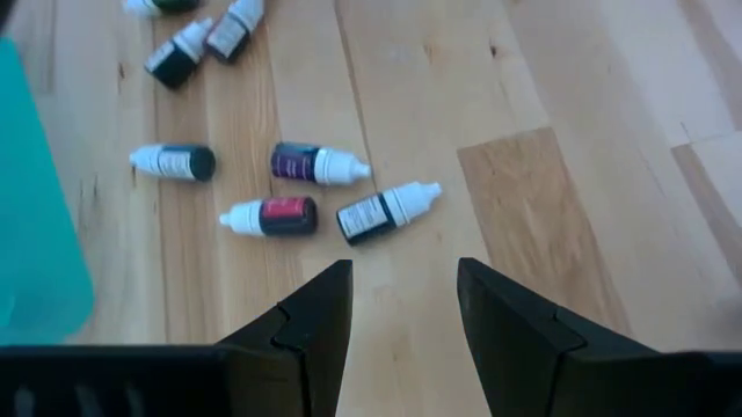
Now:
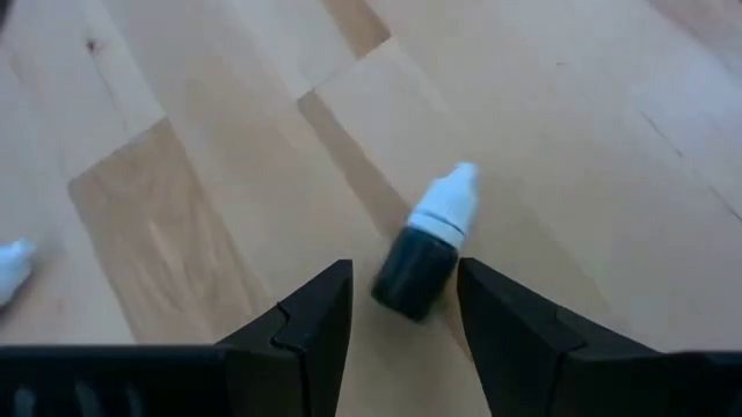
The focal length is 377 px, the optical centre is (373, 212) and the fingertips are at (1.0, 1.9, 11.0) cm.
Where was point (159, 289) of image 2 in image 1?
[525, 255]
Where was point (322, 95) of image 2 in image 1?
[698, 151]
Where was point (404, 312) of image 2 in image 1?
out of view
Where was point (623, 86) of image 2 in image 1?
out of view
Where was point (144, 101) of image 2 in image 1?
[533, 107]
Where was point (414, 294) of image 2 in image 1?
out of view
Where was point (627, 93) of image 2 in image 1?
out of view
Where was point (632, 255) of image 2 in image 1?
out of view
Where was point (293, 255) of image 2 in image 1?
[646, 267]
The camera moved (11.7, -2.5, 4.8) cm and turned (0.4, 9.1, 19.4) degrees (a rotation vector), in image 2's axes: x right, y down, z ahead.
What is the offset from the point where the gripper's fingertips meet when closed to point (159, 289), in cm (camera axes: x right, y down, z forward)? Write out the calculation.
Match in image 1: (525, 255)
Lens distortion: small
With the camera's turn undone = (525, 255) rotated by (-0.4, -9.1, -19.4) degrees = (466, 215)
Parallax in x = 466 − 159 = 307 px
Pixels from centre = 466 − 373 = 93 px
Depth = (focal length × move right − pixels from centre × move ahead) ÷ parallax = (377 × 11.7 − 93 × 4.8) ÷ 307 = (4410.9 − 446.4) ÷ 307 = 3964.5 ÷ 307 = 12.9 cm
Right of the camera = (x − centre x) × depth ÷ focal length = (159 − 373) × 12.9 ÷ 377 = -7.3 cm
Down from the camera = (y − centre y) × depth ÷ focal length = (289 − 212) × 12.9 ÷ 377 = 2.6 cm
Offset = (right, down, depth) − fingertips = (-7.3, 2.6, 12.9) − (1.0, 1.9, 11.0) = (-8.3, 0.7, 1.9) cm
Between the fingers? no
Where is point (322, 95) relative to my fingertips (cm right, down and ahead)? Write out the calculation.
Match in image 1: (698, 151)
Lens distortion: small
With the camera's turn undone = (698, 151) rotated by (-0.4, -9.1, -19.4) degrees = (573, 76)
Parallax in x = 573 − 322 = 251 px
Pixels from centre = 573 − 373 = 200 px
Depth = (focal length × move right − pixels from centre × move ahead) ÷ parallax = (377 × 11.7 − 200 × 4.8) ÷ 251 = (4410.9 − 960) ÷ 251 = 3450.9 ÷ 251 = 13.7 cm
Right of the camera = (x − centre x) × depth ÷ focal length = (322 − 373) × 13.7 ÷ 377 = -1.9 cm
Down from the camera = (y − centre y) × depth ÷ focal length = (95 − 212) × 13.7 ÷ 377 = -4.3 cm
Offset = (right, down, depth) − fingertips = (-1.9, -4.3, 13.7) − (1.0, 1.9, 11.0) = (-2.9, -6.2, 2.7) cm
Between the fingers? no
